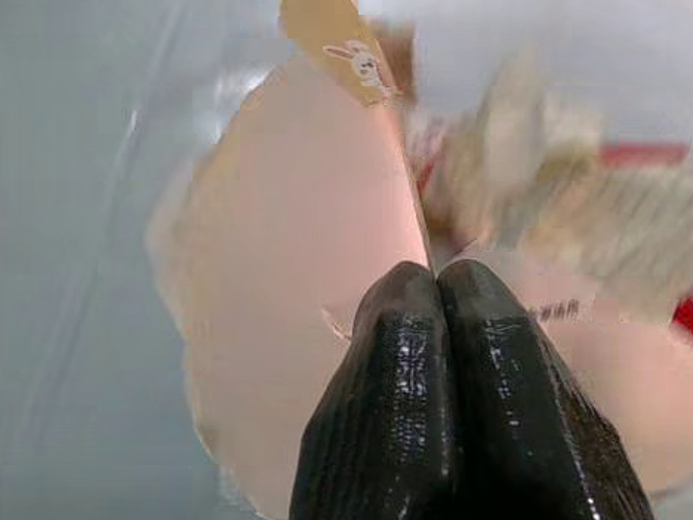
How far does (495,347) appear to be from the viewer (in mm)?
68

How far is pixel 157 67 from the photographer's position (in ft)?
0.976

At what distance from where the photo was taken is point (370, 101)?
12.8 cm

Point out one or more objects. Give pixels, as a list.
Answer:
- pink sheet (280, 237)

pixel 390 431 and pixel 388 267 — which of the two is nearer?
pixel 390 431

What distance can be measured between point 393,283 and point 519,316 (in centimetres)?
1.9

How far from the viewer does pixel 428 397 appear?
0.062 metres

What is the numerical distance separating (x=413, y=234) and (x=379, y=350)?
0.066m

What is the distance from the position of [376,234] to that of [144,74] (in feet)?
0.676

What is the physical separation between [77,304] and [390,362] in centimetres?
15.9

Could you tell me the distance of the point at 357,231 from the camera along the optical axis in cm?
13.2

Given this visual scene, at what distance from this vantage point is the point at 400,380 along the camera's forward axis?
6.3 centimetres

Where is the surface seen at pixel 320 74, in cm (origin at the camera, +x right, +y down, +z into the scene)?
(-0.6, -4.3, 14.0)

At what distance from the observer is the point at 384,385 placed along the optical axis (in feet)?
0.204

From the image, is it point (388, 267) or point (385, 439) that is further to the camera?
point (388, 267)

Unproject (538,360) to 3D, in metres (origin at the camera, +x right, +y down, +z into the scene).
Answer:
(0.021, 0.011, 0.066)

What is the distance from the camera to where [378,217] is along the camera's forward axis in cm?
13.2
